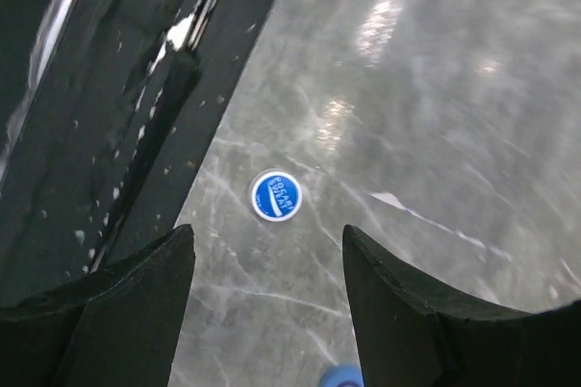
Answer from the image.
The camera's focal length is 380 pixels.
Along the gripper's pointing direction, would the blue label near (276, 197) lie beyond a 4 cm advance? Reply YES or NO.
YES

